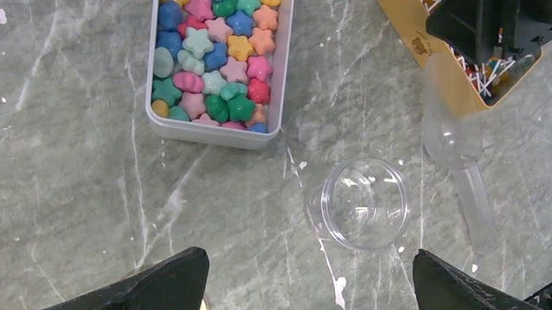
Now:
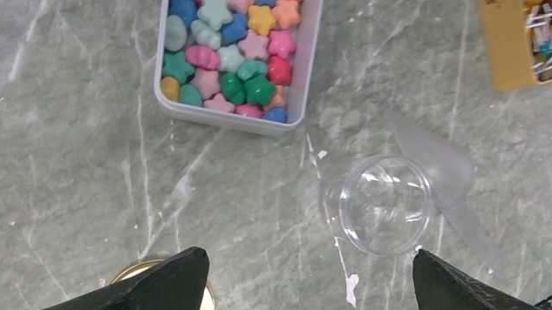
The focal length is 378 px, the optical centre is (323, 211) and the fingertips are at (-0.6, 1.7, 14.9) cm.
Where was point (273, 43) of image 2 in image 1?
[251, 67]
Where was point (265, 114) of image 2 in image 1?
[247, 129]
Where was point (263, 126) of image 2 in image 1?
[247, 138]
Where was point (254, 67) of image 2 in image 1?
[235, 89]
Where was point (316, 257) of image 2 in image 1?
[304, 261]
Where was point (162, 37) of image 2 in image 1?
[151, 66]
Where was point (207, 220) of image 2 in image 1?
[198, 230]
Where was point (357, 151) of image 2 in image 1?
[335, 160]
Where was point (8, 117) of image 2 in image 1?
[14, 142]
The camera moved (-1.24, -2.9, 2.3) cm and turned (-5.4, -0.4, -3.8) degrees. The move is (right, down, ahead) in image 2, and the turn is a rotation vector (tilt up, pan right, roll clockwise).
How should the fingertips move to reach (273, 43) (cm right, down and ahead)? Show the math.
Match in image 1: (251, 67)
Lens distortion: small
With the camera's turn undone = (251, 67) rotated by (5.4, 0.4, 3.8) degrees = (262, 20)
Parallax in y = 20 - 43 = -23 px
Pixels from centre = 20 - 211 = -191 px
Depth = (focal length · move down - pixels from centre · move ahead) / parallax = (378 · (-2.9) - (-191) · 2.3) / (-23) = (-1096.2 - (-439.3)) / (-23) = -656.9 / (-23) = 28.6 cm
Right of the camera = (x - centre x) · depth / focal length = (273 - 323) · 28.6 / 378 = -3.8 cm
Down from the camera = (y - centre y) · depth / focal length = (43 - 211) · 28.6 / 378 = -12.7 cm
Offset = (right, down, depth) - fingertips = (-3.8, -12.7, 28.6) - (-0.6, 1.7, 14.9) = (-3.2, -14.4, 13.7) cm
Between the fingers? no
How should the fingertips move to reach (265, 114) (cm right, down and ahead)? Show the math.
Match in image 1: (247, 129)
Lens distortion: small
With the camera's turn undone = (247, 129) rotated by (5.4, 0.4, 3.8) degrees = (255, 86)
Parallax in y = 86 - 114 = -28 px
Pixels from centre = 86 - 211 = -125 px
Depth = (focal length · move down - pixels from centre · move ahead) / parallax = (378 · (-2.9) - (-125) · 2.3) / (-28) = (-1096.2 - (-287.5)) / (-28) = -808.7 / (-28) = 28.9 cm
Right of the camera = (x - centre x) · depth / focal length = (265 - 323) · 28.9 / 378 = -4.4 cm
Down from the camera = (y - centre y) · depth / focal length = (114 - 211) · 28.9 / 378 = -7.4 cm
Offset = (right, down, depth) - fingertips = (-4.4, -7.4, 28.9) - (-0.6, 1.7, 14.9) = (-3.8, -9.1, 14.0) cm
Between the fingers? no
